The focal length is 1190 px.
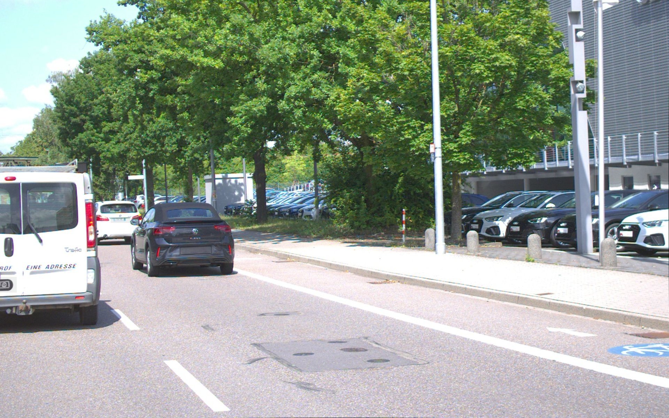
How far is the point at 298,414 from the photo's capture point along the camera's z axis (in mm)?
8473

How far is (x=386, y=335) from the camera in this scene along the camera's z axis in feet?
44.1

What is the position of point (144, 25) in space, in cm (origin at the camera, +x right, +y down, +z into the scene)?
(-733, -694, 4653)

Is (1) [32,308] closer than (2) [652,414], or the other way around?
(2) [652,414]

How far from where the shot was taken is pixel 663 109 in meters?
54.7

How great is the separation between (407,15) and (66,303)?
810 inches

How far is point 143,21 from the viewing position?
46.5 meters

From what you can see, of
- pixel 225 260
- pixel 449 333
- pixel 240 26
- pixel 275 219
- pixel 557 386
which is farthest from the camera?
pixel 275 219

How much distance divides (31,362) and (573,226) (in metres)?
17.4

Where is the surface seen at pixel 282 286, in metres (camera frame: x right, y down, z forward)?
(-0.91, 1.46, 21.62)

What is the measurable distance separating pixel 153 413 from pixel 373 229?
28.7 m

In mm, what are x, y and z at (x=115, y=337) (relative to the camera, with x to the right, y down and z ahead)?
(-2557, 1553, 14048)

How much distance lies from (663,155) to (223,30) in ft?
79.7

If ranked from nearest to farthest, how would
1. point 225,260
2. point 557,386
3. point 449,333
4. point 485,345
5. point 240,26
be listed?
point 557,386 < point 485,345 < point 449,333 < point 225,260 < point 240,26

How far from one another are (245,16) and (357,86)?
3722 millimetres

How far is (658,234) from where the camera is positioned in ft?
77.2

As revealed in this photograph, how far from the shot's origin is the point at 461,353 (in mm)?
11739

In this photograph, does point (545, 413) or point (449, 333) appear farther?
point (449, 333)

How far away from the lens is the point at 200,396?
9323 millimetres

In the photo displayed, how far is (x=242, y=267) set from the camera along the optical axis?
24.3m

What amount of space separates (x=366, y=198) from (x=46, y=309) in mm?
24686

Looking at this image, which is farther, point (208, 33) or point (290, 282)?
point (208, 33)

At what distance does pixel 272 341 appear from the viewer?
43.4 ft
